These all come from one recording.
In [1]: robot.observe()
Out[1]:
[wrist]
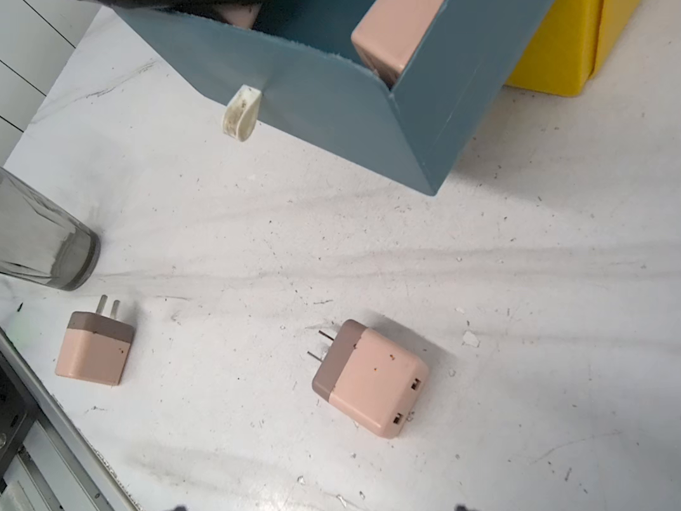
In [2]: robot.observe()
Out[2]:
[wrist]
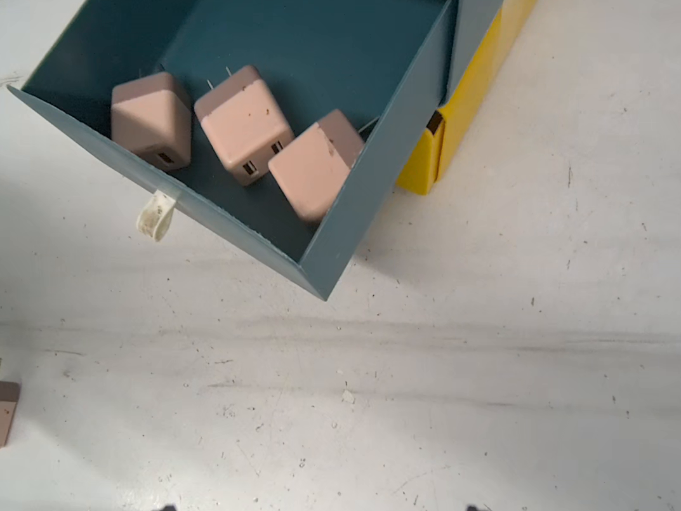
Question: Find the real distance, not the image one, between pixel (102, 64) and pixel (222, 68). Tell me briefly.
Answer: Close to 6.6cm.

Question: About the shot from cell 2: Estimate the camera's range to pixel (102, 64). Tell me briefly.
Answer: 24.3cm or so.

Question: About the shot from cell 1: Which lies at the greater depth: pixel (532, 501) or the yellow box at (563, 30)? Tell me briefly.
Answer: The yellow box at (563, 30), I'd say.

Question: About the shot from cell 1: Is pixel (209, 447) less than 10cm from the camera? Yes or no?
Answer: no

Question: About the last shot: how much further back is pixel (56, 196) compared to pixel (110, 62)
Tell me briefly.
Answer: Around 12.1cm deeper.

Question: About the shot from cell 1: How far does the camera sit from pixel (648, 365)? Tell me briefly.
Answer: I'd estimate 18.5cm.

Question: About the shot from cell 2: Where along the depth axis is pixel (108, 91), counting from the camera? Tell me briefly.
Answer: Its depth is about 25.0cm.

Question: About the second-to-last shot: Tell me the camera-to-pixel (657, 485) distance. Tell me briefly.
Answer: About 16.8cm from the camera.

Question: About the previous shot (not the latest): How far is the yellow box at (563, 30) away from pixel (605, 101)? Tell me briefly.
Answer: That's roughly 5.0cm.

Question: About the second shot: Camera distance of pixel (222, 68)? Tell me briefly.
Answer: 25.8cm from the camera.

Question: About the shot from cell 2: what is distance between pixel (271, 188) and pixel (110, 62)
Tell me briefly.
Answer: They're about 11.6cm apart.

